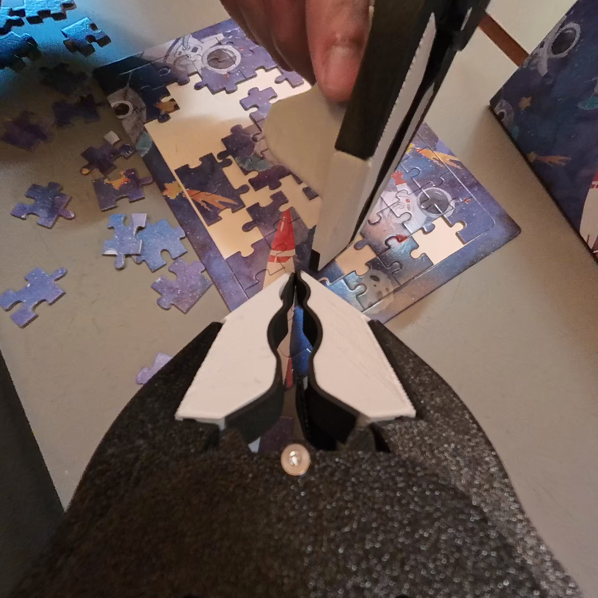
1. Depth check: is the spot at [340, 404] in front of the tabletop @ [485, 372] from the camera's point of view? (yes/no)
Yes
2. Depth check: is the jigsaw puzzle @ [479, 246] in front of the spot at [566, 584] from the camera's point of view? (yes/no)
No
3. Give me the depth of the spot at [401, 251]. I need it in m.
~0.183 m
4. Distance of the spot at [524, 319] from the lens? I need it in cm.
~17.4 cm
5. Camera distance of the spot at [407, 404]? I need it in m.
~0.066 m
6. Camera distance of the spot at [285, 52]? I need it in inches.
~4.5 in
